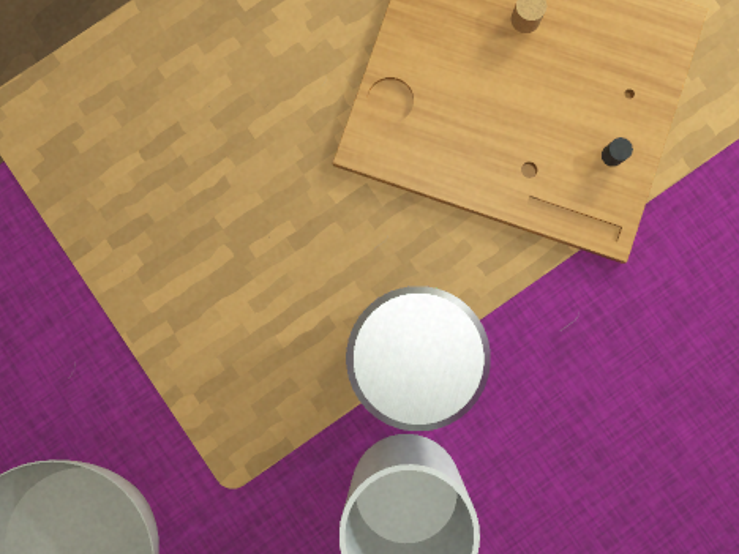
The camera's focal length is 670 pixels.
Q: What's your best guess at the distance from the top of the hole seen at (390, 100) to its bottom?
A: 0.004 metres.
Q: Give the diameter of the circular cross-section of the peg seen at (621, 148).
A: 0.015 metres.
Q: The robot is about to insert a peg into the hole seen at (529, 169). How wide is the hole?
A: 0.011 metres.
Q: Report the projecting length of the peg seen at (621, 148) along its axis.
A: 0.017 metres.
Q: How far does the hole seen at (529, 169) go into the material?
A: 0.007 metres.
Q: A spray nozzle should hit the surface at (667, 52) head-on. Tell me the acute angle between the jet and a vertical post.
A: 0 deg.
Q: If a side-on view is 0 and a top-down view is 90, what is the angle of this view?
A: 86 deg.
